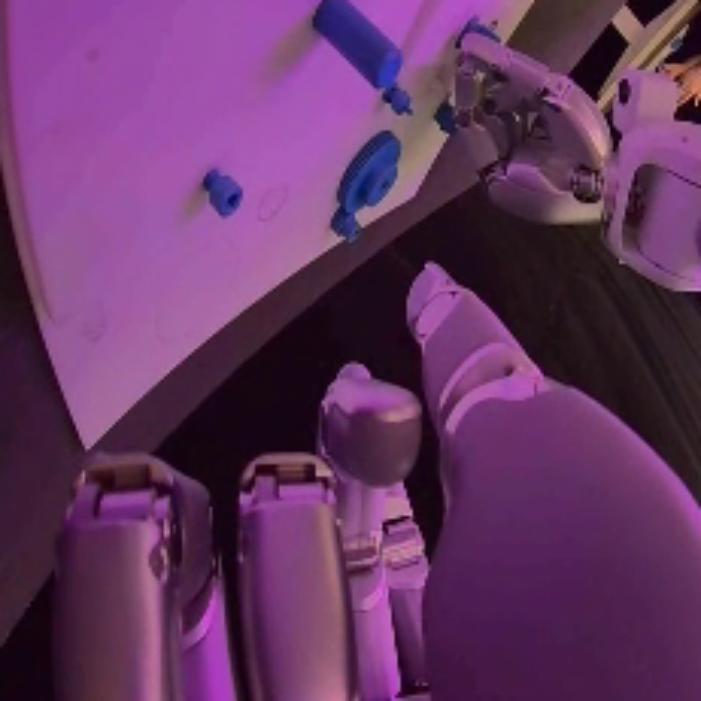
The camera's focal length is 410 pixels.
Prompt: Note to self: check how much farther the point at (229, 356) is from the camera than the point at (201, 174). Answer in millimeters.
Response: Approximately 194 mm.

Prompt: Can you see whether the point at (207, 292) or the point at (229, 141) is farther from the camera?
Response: The point at (207, 292).

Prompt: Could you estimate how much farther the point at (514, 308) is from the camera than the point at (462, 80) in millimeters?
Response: Approximately 755 mm.

